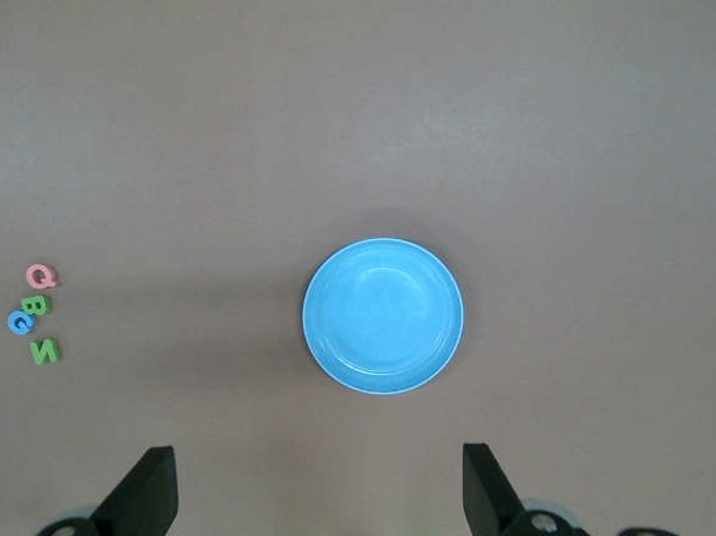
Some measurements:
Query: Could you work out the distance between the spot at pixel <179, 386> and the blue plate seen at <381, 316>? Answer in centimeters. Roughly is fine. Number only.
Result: 28
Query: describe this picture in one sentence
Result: a view looking down at a plain grey-brown surface with a round blue plate near the middle, a few pink, green and blue letters at the left, and an open black gripper poking in from the bottom.
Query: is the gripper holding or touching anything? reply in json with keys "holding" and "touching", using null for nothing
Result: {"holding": null, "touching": null}
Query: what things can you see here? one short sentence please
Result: there's a blue plate, four colourful letters and two black gripper fingers on or above a plain grey-brown surface.
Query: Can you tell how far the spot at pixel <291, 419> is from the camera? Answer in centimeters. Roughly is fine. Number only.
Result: 64
